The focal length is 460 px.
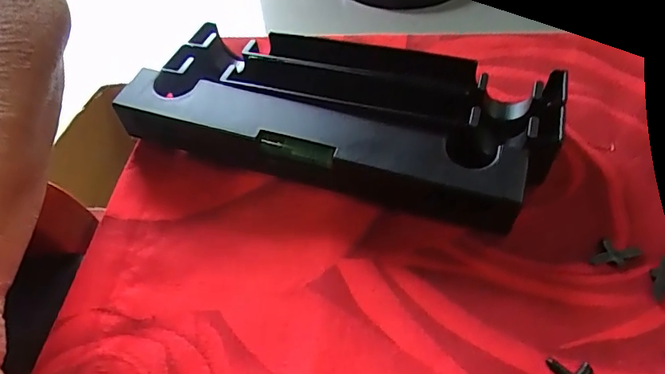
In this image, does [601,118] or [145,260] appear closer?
[145,260]

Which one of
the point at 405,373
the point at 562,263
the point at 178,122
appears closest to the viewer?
the point at 405,373

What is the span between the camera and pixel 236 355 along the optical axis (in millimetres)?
176

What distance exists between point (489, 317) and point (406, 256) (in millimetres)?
40

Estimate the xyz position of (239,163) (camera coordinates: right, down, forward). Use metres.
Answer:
(-0.046, -0.011, 0.226)

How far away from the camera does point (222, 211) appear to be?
0.722 ft

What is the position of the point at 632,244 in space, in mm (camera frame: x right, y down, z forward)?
(123, 24, 190)

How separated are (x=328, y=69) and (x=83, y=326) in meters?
0.158

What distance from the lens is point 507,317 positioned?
17.8cm

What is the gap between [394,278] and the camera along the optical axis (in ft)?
0.625

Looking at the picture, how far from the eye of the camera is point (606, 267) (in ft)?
0.612

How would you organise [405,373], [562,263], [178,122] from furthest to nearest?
[178,122], [562,263], [405,373]

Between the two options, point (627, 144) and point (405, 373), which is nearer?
point (405, 373)

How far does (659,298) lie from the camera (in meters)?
0.177

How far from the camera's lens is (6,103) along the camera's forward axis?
0.186 meters

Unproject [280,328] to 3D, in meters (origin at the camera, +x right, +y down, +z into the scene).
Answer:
(-0.020, 0.055, 0.181)

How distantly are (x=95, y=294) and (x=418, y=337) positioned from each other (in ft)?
0.429

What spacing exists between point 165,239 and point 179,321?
0.136ft

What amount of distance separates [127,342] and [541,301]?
0.162m

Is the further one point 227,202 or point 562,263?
point 227,202

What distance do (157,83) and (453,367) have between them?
0.189 m

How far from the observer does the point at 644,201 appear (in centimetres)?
20.4

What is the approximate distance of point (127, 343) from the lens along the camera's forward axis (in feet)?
0.589
